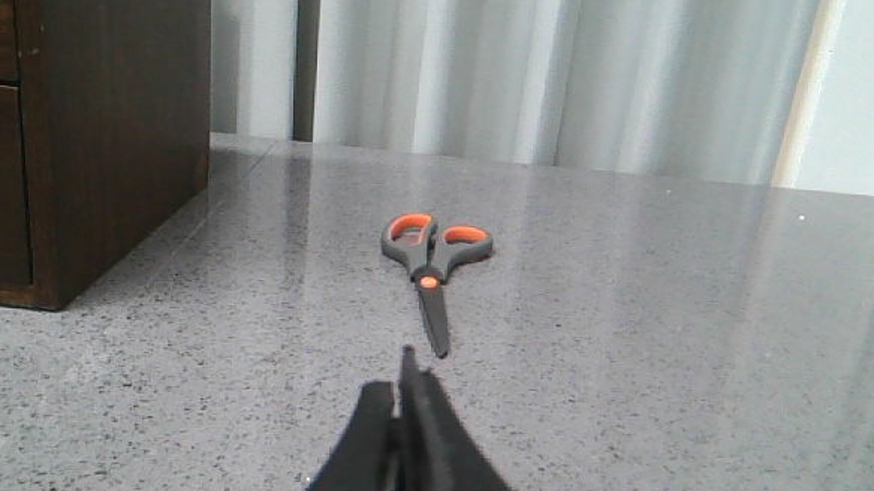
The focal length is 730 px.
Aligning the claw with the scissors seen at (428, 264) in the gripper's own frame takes 1.9 cm right and 11.6 cm down.
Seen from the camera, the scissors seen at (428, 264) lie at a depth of 47.7 cm.
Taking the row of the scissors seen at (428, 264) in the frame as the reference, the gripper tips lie below it.
